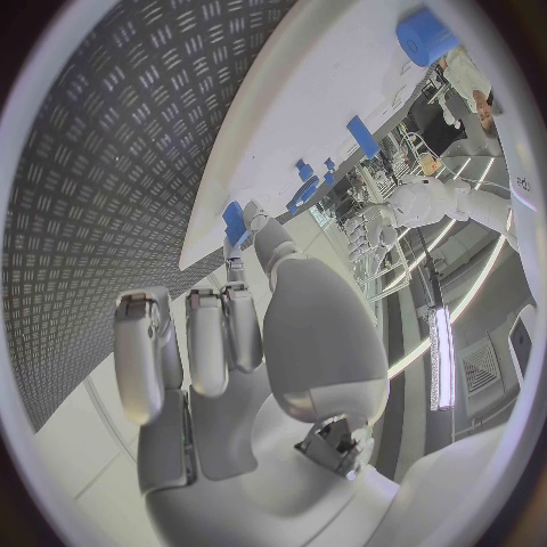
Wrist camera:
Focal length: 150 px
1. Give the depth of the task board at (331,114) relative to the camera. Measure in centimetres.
Estimated at 7.5 centimetres.
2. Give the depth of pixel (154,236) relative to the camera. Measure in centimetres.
Estimated at 9.0 centimetres.
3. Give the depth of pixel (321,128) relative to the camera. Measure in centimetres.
Estimated at 8.7 centimetres.
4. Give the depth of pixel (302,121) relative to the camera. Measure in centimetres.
Estimated at 7.0 centimetres.
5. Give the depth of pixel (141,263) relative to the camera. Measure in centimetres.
Estimated at 9.9 centimetres.
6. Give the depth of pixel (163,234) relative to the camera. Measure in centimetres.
Estimated at 9.8 centimetres.
